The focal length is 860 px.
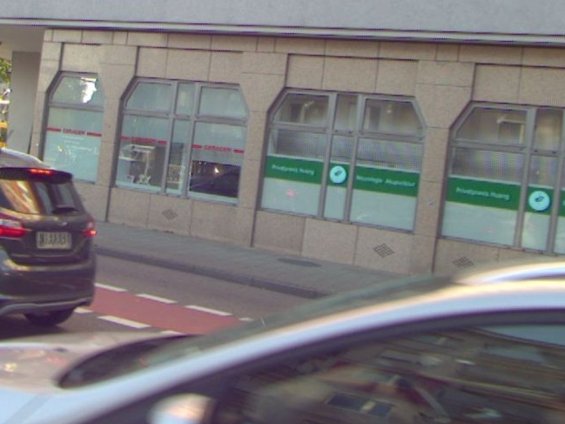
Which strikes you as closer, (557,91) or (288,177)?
(557,91)

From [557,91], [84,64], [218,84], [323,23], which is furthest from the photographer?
[84,64]

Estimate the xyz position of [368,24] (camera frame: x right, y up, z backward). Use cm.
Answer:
(146, 317, -1537)

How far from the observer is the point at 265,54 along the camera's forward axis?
16.5 metres

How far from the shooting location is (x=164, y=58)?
1745cm

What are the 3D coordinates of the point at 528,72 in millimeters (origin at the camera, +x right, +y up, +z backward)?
(3947, 2221, -14797)

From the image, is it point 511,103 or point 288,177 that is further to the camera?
point 288,177

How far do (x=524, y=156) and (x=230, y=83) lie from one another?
550 cm

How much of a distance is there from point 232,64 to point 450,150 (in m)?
4.48

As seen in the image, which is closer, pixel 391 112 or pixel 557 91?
pixel 557 91

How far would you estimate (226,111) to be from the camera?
55.6ft

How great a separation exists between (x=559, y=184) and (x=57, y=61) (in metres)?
10.5

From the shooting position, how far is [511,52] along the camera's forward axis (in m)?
14.8

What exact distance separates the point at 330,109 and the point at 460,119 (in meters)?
2.33

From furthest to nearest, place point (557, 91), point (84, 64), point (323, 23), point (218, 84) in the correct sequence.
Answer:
point (84, 64) → point (218, 84) → point (323, 23) → point (557, 91)

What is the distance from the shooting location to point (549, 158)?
1519 cm

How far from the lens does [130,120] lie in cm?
1790

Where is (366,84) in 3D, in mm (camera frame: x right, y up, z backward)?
(1453, 2227, -15827)

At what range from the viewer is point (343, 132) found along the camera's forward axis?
52.5 feet

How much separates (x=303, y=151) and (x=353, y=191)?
1.47 m

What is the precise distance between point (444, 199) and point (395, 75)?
227cm

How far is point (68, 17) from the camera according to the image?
17939 mm

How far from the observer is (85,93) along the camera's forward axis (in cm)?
1831
